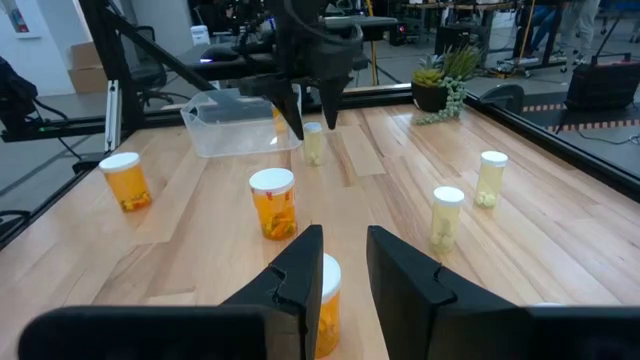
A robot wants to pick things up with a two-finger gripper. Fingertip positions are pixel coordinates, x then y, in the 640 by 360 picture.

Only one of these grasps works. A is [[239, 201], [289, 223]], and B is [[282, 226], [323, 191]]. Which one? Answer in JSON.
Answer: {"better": "A", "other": "slips"}

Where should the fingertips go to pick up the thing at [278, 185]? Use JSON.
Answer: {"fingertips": [[244, 208], [305, 198]]}

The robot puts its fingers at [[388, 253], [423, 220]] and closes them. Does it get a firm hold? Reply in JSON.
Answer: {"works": false, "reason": "finger_hits_object"}

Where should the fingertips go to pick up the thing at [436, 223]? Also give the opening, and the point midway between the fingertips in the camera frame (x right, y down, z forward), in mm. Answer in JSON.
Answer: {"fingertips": [[419, 216], [471, 226]], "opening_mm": 47, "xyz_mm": [119, 36, 308]}

